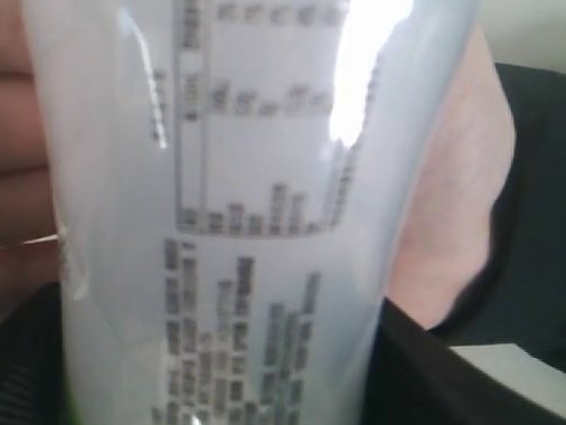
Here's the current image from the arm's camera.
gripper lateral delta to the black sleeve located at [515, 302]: right: 8.4 centimeters
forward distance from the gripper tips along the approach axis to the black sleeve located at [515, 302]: 2.6 centimeters
